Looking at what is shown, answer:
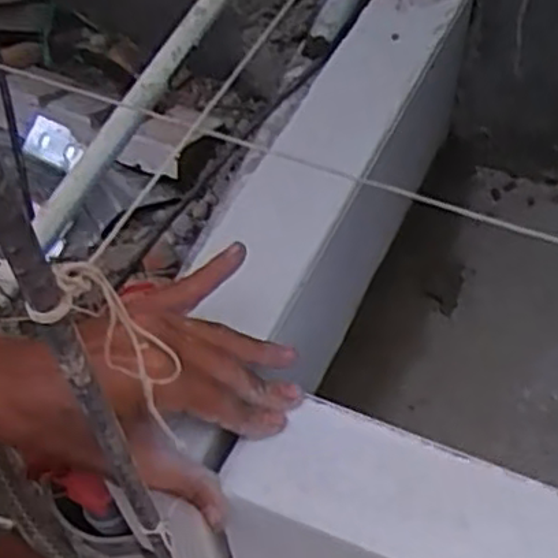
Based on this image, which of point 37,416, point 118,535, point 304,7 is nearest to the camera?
point 37,416

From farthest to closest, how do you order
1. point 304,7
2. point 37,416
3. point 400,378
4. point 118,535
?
1. point 304,7
2. point 400,378
3. point 118,535
4. point 37,416

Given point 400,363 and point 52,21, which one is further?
point 52,21

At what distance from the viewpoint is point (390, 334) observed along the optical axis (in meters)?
0.74

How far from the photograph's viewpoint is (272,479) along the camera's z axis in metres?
0.44

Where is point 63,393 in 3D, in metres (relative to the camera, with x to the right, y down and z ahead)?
(-0.112, 0.060, 0.413)

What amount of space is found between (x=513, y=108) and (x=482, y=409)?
31.6 cm

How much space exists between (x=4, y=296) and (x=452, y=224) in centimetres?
44.3

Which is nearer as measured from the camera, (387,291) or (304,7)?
(387,291)

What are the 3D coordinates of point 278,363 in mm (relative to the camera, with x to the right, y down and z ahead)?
(0, 51, 468)

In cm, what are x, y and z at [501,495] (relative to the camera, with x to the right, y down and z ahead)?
(12.3, 12.0, 42.0)

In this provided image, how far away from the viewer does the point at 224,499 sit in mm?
431

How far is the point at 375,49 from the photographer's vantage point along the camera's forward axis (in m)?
0.65

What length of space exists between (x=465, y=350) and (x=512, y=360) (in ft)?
0.15

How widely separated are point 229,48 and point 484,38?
28.7 cm

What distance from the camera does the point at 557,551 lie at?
396 millimetres

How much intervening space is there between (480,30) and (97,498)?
0.56m

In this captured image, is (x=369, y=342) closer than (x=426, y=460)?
No

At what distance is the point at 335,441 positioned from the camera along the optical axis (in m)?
0.45

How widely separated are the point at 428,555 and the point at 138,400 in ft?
0.57

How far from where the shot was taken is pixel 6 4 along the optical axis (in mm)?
925

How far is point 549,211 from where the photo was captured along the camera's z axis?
0.85 m

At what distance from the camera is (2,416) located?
419 mm
